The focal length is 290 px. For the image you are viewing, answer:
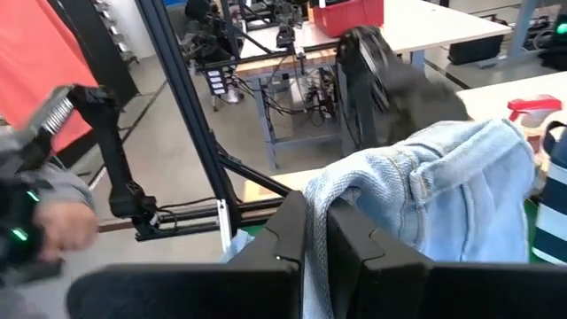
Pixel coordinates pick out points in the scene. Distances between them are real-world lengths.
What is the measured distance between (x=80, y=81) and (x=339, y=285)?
3.530m

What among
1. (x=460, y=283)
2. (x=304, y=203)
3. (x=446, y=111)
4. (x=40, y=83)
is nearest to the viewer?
(x=460, y=283)

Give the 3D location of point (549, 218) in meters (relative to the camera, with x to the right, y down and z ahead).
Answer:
(0.466, 0.105, 0.489)

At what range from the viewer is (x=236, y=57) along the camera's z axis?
6.066ft

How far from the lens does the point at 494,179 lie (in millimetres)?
126

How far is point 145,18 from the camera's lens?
0.479 meters

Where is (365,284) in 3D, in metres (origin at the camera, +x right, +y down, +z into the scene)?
(0.018, 0.027, 0.060)

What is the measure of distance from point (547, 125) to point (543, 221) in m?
0.175

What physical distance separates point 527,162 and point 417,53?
6.584 feet

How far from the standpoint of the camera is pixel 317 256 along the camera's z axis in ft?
0.297

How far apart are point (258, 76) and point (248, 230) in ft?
4.057

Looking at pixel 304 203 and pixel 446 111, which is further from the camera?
pixel 446 111

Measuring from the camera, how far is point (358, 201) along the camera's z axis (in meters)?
0.112

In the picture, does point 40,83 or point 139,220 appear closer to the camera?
point 139,220

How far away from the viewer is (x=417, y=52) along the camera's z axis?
1.842 meters

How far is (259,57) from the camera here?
71.60 inches

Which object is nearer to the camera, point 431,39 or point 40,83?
point 431,39

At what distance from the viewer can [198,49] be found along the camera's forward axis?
74.26 inches

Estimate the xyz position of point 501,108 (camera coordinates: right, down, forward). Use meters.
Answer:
(0.671, -0.151, 0.857)

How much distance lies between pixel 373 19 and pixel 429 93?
1.878m

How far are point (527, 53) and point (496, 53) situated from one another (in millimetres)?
312

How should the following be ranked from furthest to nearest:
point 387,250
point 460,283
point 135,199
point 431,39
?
point 431,39, point 135,199, point 387,250, point 460,283

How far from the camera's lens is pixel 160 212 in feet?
2.686
